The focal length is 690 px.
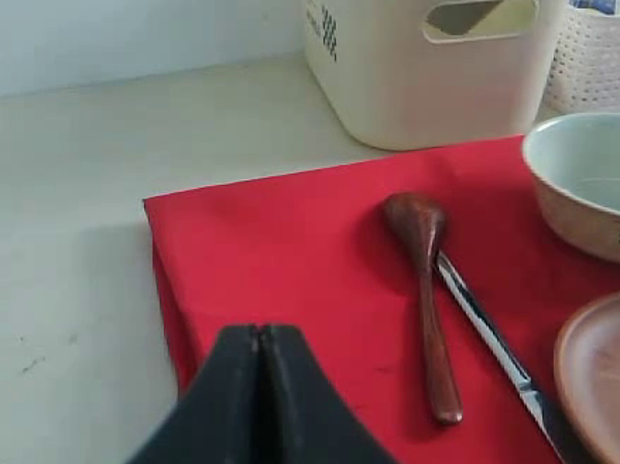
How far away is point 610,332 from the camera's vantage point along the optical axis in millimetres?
373

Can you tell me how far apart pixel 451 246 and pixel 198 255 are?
0.507ft

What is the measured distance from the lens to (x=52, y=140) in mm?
561

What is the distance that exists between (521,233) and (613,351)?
10.2cm

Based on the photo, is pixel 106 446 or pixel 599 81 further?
pixel 599 81

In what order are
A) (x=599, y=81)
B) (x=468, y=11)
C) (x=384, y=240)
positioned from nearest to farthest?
(x=384, y=240) < (x=468, y=11) < (x=599, y=81)

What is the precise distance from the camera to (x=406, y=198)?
0.454 m

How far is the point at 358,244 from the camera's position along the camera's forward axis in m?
0.436

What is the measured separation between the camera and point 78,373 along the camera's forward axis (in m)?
0.362

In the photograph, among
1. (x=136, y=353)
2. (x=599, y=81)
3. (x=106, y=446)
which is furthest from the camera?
(x=599, y=81)

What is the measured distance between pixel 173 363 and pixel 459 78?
284 mm

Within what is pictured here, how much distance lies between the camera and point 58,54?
2.030 feet

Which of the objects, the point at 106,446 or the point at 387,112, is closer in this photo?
the point at 106,446

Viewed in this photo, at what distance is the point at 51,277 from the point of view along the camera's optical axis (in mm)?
423

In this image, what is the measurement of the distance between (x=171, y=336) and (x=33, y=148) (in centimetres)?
25.8

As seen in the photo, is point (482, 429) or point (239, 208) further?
point (239, 208)

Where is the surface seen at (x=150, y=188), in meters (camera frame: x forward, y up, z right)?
(0.504, 0.032, -0.118)

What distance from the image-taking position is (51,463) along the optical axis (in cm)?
32.0

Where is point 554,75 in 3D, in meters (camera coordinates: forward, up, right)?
(0.584, 0.129, 0.200)

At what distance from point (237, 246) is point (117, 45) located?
31.0 cm

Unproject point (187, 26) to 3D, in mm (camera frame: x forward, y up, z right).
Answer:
(647, 197, -117)

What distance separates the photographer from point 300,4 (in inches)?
26.55

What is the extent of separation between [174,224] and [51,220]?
0.099 metres
